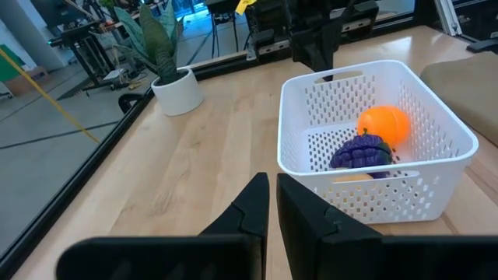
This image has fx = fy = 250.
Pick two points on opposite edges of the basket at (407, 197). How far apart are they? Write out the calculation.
True span ≈ 21.8 cm
Edges: (287, 81), (453, 191)
Span in the image = √((453 - 287)² + (191 - 81)²) = 199 px
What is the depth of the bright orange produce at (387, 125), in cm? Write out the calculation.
True span ≈ 5.8 cm
Edges: (361, 113), (408, 134)
Span in the image = √((408 - 361)² + (134 - 113)²) = 51 px
Depth = focal length × true span / span in the image = 250 × 5.8 / 51 = 28.4 cm
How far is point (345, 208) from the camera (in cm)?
22.1
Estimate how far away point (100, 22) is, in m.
3.544
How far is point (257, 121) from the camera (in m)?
0.450
